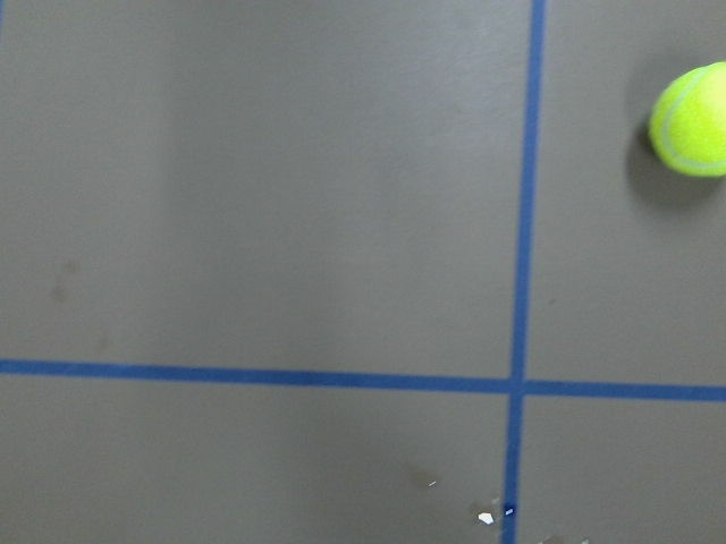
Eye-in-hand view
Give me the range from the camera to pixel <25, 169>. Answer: 37.0 cm.
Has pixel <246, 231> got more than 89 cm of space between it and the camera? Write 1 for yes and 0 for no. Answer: 0
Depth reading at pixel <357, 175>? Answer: 36.3 cm.
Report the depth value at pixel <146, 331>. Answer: 35.9 cm.
